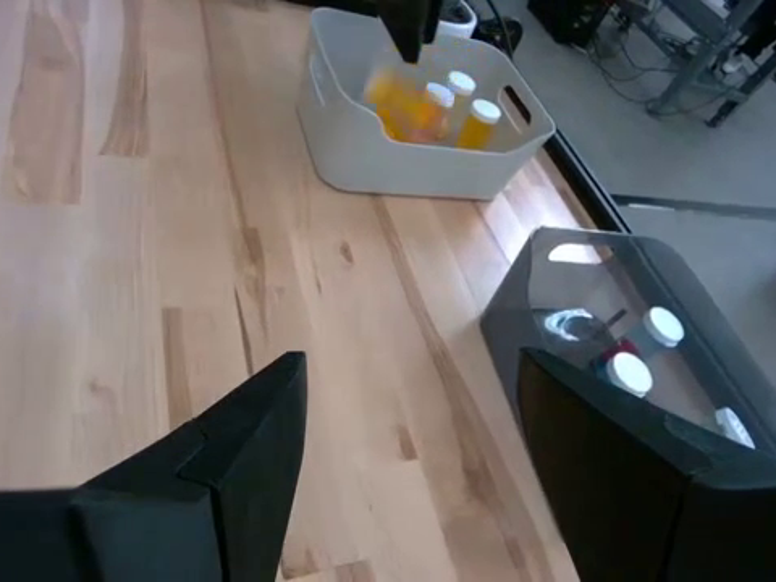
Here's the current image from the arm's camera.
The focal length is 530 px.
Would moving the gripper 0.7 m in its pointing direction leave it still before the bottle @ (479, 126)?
No.
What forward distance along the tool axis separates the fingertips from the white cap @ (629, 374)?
0.170 m.
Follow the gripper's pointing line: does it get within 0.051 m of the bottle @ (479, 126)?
No.
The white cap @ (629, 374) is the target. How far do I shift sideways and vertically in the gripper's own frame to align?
Right 0.136 m and down 0.097 m.
